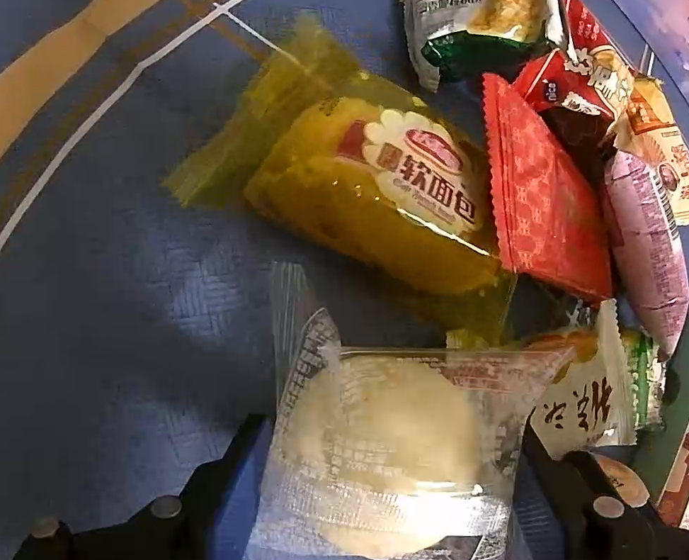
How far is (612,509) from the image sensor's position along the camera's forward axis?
0.209 ft

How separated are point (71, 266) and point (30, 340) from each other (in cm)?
2.6

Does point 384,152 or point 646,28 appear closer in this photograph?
point 384,152

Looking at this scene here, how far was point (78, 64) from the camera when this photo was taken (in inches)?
4.71

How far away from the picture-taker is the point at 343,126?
10.7cm

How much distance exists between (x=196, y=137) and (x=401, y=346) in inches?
3.96

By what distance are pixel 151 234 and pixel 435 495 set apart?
0.11 m

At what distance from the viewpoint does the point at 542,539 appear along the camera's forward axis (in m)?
0.07

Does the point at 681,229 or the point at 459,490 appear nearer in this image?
the point at 459,490

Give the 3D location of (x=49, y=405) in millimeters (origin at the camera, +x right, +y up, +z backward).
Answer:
(-90, -35, -105)

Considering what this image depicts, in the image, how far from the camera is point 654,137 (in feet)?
0.60

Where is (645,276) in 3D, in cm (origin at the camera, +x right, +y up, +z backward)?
(13.7, 0.4, -16.4)

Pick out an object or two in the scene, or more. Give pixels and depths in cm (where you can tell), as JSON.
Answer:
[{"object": "purple pack", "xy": [650, 242], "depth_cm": 15.8}, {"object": "green-white pack", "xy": [483, 14], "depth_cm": 13.7}, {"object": "red pack", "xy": [547, 198], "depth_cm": 12.3}, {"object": "yellow soft-bread pack", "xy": [384, 185], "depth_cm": 10.6}, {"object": "blue patterned tablecloth", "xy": [29, 177], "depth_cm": 11.1}, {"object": "clear-wrapped pale round cake", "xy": [384, 461]}]

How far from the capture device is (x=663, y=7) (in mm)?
241

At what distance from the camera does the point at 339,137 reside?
0.11 metres

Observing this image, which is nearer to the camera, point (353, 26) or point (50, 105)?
point (50, 105)

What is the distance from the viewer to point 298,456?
3.97 inches

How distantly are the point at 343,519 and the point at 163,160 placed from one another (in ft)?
0.39
